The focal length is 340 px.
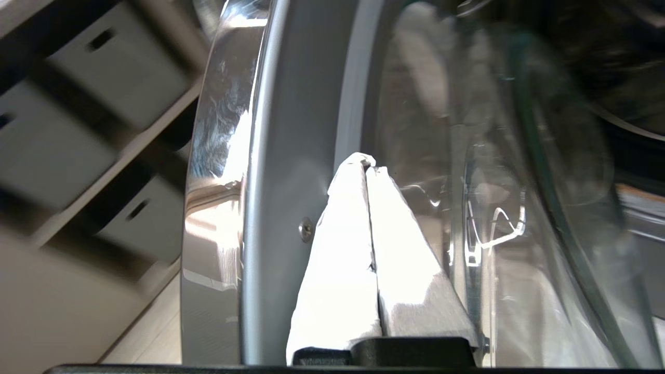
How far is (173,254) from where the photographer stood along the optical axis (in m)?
1.324

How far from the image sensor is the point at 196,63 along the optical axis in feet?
3.712

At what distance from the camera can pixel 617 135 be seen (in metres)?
0.491

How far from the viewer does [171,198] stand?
124.1 centimetres
